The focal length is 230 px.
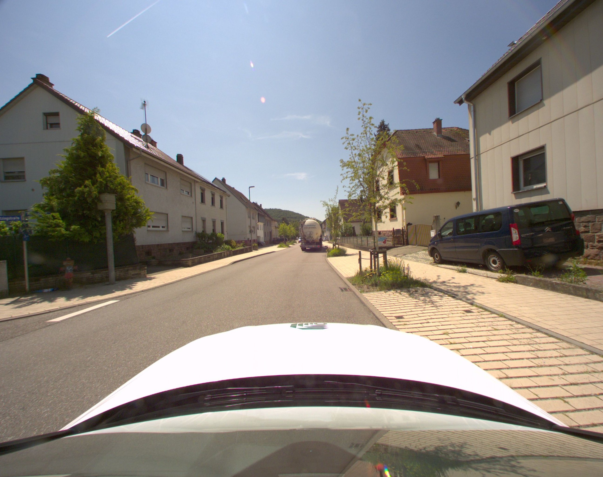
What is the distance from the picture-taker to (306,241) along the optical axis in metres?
26.5

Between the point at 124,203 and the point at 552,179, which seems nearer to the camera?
the point at 552,179

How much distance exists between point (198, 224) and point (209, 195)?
4.15 metres

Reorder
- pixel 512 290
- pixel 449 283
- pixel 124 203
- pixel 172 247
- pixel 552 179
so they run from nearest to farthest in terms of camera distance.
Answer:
pixel 512 290
pixel 449 283
pixel 552 179
pixel 124 203
pixel 172 247

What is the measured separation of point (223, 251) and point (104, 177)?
456 inches

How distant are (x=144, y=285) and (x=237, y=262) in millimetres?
8339

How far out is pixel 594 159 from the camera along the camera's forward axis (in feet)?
20.2

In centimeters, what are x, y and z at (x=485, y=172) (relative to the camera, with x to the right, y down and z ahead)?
(782, -275, 981)

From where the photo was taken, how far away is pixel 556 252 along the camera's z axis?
5.97 meters

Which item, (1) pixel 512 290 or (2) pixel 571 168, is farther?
(2) pixel 571 168

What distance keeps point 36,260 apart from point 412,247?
18.5 m

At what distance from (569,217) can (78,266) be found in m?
15.2

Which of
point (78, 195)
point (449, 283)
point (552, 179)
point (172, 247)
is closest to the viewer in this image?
point (449, 283)

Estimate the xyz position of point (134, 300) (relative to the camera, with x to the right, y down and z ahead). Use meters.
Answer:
(-4.68, 1.72, 6.17)

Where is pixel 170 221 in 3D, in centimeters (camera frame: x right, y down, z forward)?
(-1029, -118, 1715)

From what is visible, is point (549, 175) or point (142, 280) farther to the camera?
point (142, 280)

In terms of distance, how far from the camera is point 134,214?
993 centimetres

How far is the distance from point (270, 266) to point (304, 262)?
2.67m

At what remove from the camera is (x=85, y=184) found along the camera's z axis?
28.3 ft

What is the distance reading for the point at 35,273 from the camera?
7247 millimetres

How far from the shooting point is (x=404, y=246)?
1722 centimetres

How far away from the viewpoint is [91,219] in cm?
874

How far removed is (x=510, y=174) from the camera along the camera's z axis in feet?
28.4
